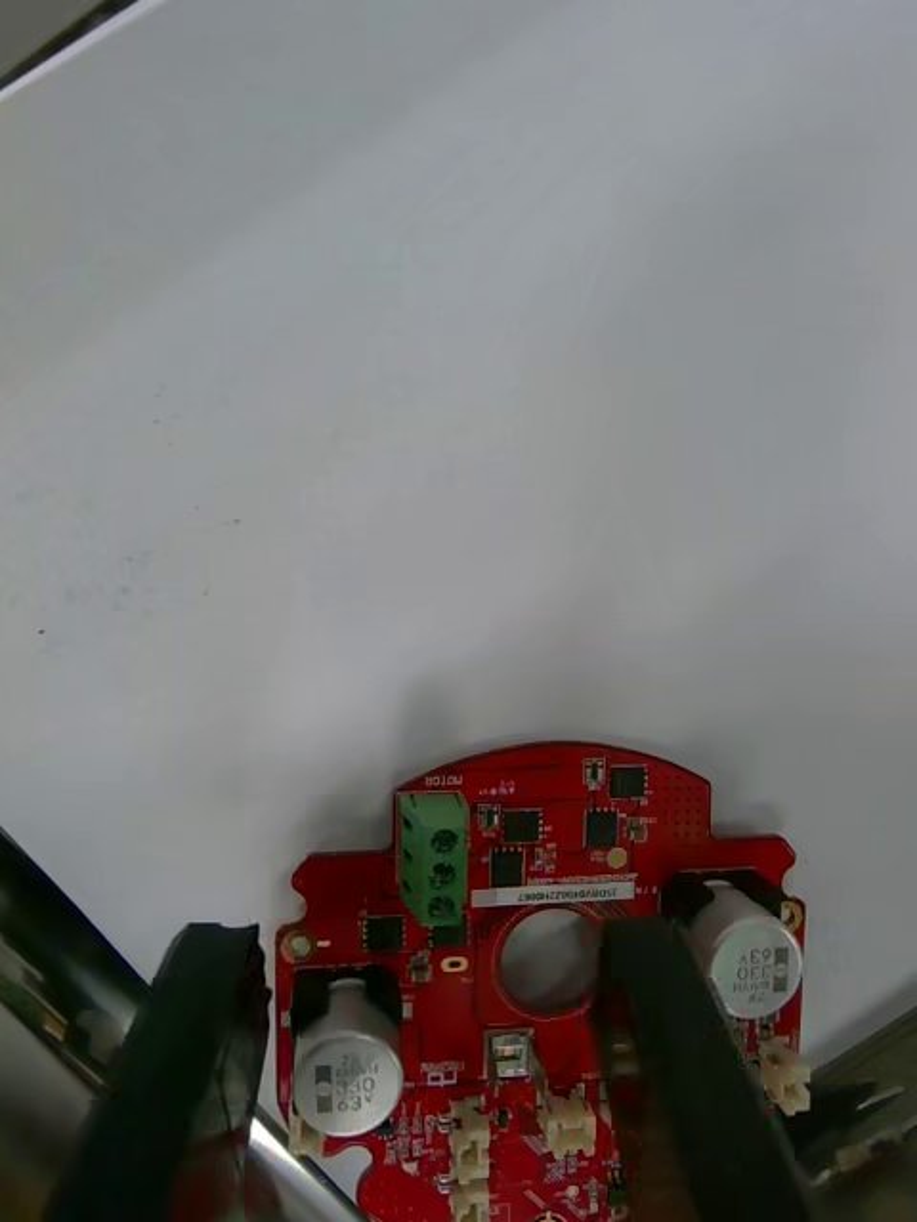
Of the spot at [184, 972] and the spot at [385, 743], the spot at [385, 743] is lower.
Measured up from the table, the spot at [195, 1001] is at 4 centimetres.
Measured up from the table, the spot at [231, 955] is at 3 centimetres.
